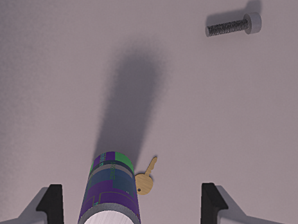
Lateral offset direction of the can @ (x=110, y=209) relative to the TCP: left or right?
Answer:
My answer: left.
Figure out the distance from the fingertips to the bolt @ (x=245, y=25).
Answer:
The bolt @ (x=245, y=25) is 26.9 cm away.
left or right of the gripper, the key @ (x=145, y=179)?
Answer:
Should be right.
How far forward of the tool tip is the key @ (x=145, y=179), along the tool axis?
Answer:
Around 22.8 cm forward.
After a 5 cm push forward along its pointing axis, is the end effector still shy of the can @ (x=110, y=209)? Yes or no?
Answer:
yes
